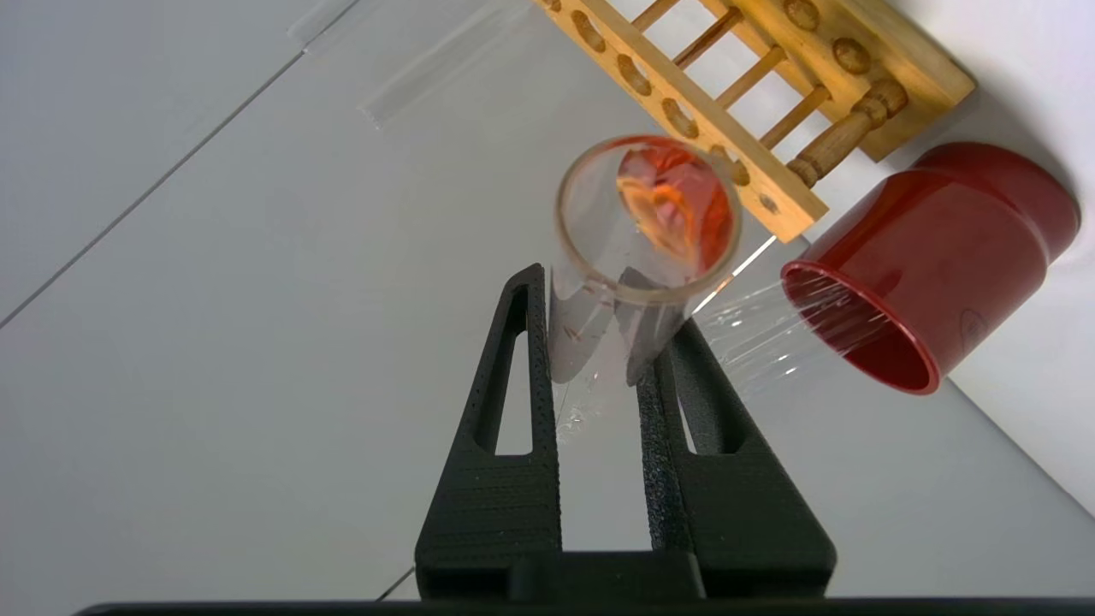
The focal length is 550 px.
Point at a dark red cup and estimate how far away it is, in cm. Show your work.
Pixel: (941, 249)
Opposite edges: (872, 191), (1001, 322)
Size in the image = √((1001 − 872)² + (322 − 191)²) = 184 px
Actual size ≈ 7.5 cm
Depth = focal length × actual size ÷ size in the image = 550 × 7.5 ÷ 184 = 22.4 cm
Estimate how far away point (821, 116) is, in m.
0.310
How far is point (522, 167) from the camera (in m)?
0.461
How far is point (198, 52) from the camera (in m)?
0.493
